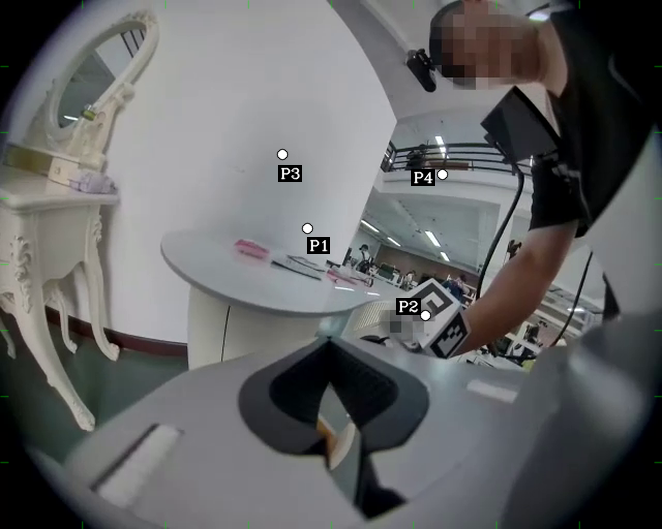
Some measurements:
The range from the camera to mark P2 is 0.16 m.
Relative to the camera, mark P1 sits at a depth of 0.87 m.
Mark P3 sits 0.65 m from the camera.
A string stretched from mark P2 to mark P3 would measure 0.84 m.
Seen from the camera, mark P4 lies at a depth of 2.01 m.
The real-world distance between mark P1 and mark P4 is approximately 2.61 m.
